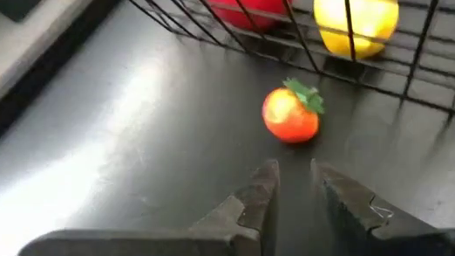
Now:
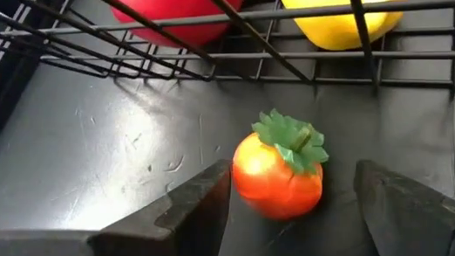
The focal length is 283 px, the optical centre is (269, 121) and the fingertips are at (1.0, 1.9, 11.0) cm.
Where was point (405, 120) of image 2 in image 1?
[370, 113]
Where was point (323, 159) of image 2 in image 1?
[320, 111]
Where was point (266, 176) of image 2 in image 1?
[287, 109]
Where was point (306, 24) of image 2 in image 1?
[325, 34]
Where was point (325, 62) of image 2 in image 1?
[331, 62]
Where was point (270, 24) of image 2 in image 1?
[303, 29]
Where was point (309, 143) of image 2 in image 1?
[315, 99]
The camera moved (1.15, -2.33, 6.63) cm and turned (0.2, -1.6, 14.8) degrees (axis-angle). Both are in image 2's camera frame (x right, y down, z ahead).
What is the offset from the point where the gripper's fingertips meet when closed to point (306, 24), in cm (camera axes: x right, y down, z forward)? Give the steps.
Same point in image 1: (325, 34)
Lens distortion: small
Corrected for the turn = (325, 34) rotated by (-0.2, 1.6, -14.8) degrees = (309, 22)
Disparity in x = 309 - 306 = 3 px, too small to triangulate
Depth by eye: about 10.5 cm
Right of the camera = (x - centre x) * depth / focal length = (306 - 269) * 10.5 / 283 = 1.4 cm
Down from the camera = (y - centre y) * depth / focal length = (24 - 121) * 10.5 / 283 = -3.6 cm
Offset = (right, down, depth) - fingertips = (1.4, -3.6, 10.5) - (1.0, 1.9, 11.0) = (0.4, -5.5, -0.5) cm
Between the fingers? no
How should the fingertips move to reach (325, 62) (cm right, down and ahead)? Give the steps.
Same point in image 1: (331, 62)
Lens distortion: small
Corrected for the turn = (331, 62) rotated by (-0.2, 1.6, -14.8) degrees = (322, 48)
Disparity in y = 48 - 62 = -14 px
Pixels from centre = 48 - 121 = -73 px
Depth = (focal length * move down - pixels from centre * move ahead) / disparity = (283 * (-2.33) - (-73) * 6.63) / (-14) = (-659.39 - (-483.99)) / (-14) = -175.4 / (-14) = 12.5 cm
Right of the camera = (x - centre x) * depth / focal length = (325 - 269) * 12.5 / 283 = 2.5 cm
Down from the camera = (y - centre y) * depth / focal length = (62 - 121) * 12.5 / 283 = -2.6 cm
Offset = (right, down, depth) - fingertips = (2.5, -2.6, 12.5) - (1.0, 1.9, 11.0) = (1.5, -4.5, 1.5) cm
Between the fingers? no
